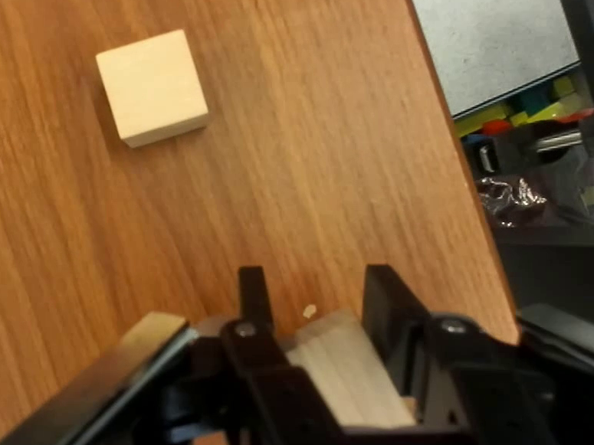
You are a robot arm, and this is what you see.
**Question:** Tell me how far into the scene the spot at pixel (x=108, y=179) sits, measured from the camera.
**Answer:** 0.216 m

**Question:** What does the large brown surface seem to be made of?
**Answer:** It seems to be made of wood or a wood-look laminate.

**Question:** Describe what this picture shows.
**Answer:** A black gripper points down at a brown wood-grain surface with a pale block at the upper left, a pale wooden-looking piece near the fingers, and a dark compartment of colorful small items at the right beside a grey panel.

**Question:** Please compute the straight-line distance between the spot at pixel (x=310, y=57) and the pale wooden cube seen at (x=150, y=86).
**Answer:** 0.070 m

**Question:** Is the pale wooden cube seen at (x=150, y=86) more in the foreground than the spot at pixel (x=318, y=316)?
**Answer:** no

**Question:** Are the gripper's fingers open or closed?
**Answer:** Open, with the fingers apart.

